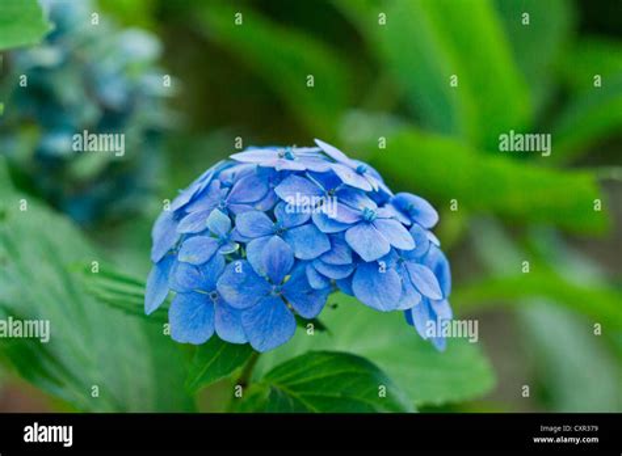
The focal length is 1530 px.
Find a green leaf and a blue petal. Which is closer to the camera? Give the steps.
Green leaf: pixel (486, 180), depth: about 92.1 cm
Blue petal: pixel (158, 285), depth: about 63.5 cm
Comparison: 63.5 < 92.1
Closer to the camera: blue petal
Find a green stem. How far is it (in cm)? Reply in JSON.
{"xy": [244, 378], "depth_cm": 68.5}
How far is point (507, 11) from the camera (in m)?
1.10
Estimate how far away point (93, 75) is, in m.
0.93
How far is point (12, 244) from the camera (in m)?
0.77
